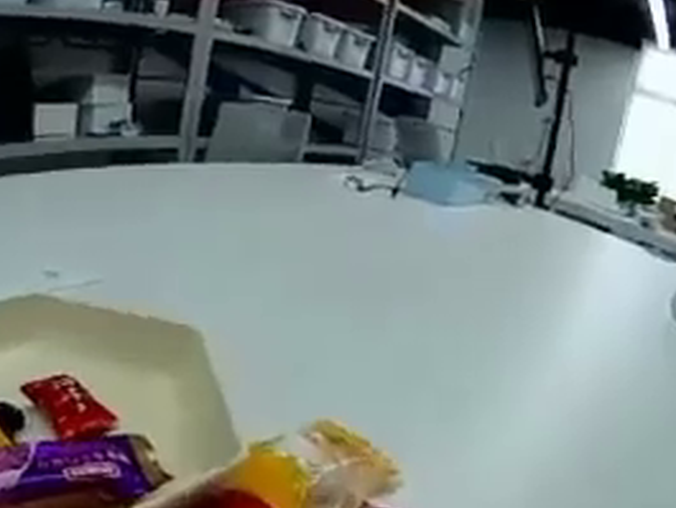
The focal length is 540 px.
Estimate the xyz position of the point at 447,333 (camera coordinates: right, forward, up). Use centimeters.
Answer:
(8.9, 43.0, -6.2)

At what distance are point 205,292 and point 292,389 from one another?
0.155 m

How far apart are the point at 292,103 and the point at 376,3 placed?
87.5 centimetres

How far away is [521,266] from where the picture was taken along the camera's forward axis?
2.482 feet

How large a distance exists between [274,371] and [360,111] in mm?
3740

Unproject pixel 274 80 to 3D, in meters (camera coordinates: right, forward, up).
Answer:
(-0.403, 3.429, 1.161)

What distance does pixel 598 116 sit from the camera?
490.8cm

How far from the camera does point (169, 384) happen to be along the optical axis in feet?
0.842

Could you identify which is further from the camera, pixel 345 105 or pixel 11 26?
pixel 345 105

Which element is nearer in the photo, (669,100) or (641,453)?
(641,453)

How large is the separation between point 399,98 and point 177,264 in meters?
4.045

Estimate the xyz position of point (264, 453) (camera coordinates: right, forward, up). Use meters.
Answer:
(-0.029, 0.201, -0.078)

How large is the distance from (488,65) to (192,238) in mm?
5275

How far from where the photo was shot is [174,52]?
9.303 feet

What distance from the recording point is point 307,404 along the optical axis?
0.928 ft

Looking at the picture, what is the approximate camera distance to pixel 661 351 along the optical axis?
0.518 metres

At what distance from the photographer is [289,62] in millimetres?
3168

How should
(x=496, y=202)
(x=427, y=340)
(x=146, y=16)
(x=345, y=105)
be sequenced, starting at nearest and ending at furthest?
(x=427, y=340)
(x=496, y=202)
(x=146, y=16)
(x=345, y=105)

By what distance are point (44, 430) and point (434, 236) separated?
687 millimetres

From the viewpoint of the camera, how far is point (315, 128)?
3.682 metres

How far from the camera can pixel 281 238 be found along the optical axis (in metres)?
0.631

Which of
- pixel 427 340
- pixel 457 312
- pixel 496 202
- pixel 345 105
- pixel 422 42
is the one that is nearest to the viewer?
pixel 427 340

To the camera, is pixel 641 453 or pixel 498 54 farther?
pixel 498 54
